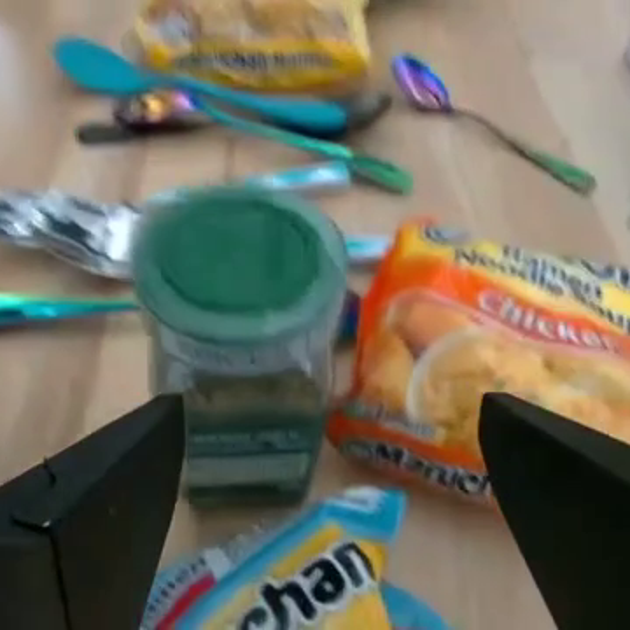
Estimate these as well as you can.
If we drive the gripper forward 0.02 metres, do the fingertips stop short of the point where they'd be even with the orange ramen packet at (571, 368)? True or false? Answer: true
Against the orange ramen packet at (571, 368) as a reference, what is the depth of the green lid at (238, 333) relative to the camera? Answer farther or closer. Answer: closer
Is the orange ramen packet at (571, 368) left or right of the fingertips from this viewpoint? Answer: right
